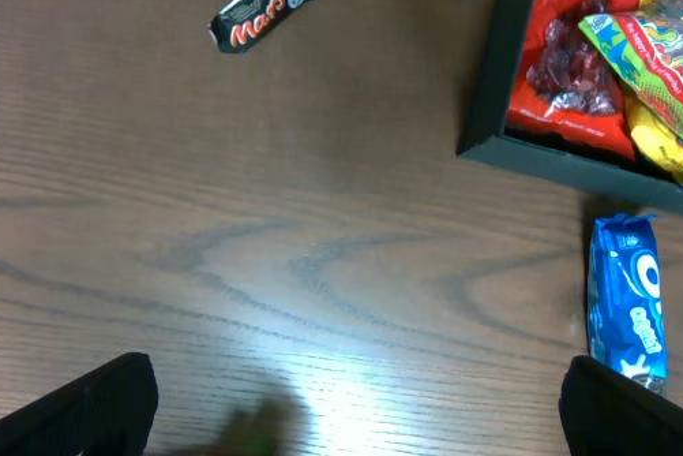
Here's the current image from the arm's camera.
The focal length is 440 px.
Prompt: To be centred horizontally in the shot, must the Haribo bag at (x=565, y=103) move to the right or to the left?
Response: Left.

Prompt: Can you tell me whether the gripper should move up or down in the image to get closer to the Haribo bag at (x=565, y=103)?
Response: Up.

